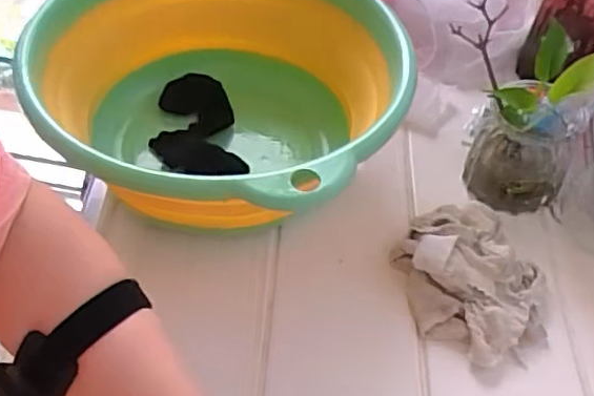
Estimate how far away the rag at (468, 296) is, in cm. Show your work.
Edge pixels: (440, 206), (499, 367)
Physical size ≈ 15.4 cm
Size in the image = √((499 − 440)² + (367 − 206)²) = 171 px
Focal length ≈ 620 px
Distance = focal length × physical size ÷ size in the image = 620 × 15.4 ÷ 171 = 55.8 cm
